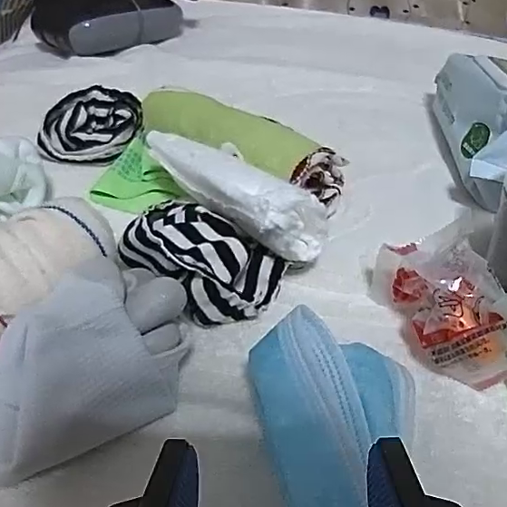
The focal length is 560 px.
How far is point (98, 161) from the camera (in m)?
0.32
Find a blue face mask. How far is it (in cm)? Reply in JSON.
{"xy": [326, 401], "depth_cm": 16.3}
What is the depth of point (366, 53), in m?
0.49
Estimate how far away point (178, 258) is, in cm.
21.1
